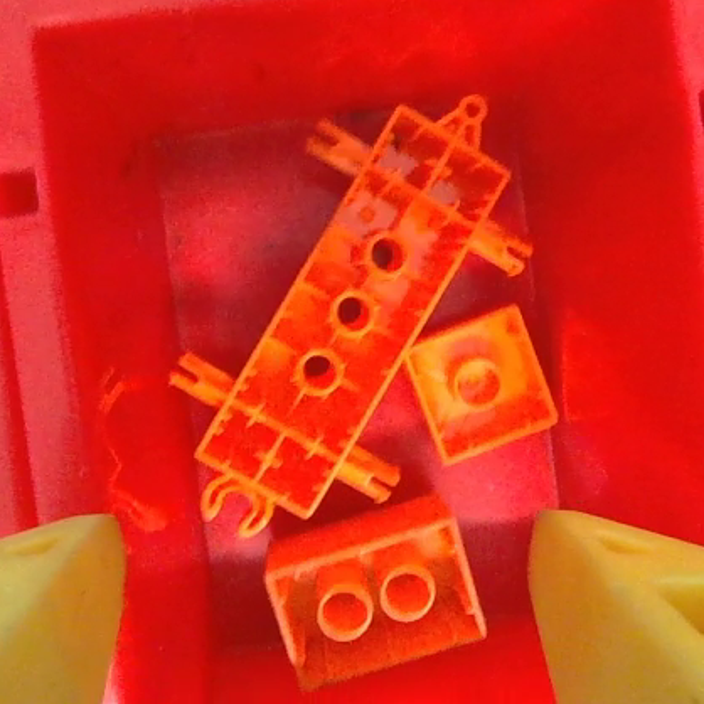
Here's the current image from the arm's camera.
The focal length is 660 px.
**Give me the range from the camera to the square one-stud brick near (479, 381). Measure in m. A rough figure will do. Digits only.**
0.17

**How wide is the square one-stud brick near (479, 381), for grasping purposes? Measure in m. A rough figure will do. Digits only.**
0.03

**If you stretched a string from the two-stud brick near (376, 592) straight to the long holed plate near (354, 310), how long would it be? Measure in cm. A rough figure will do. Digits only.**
7

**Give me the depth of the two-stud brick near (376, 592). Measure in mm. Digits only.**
161

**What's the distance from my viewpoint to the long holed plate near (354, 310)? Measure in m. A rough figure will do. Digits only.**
0.16

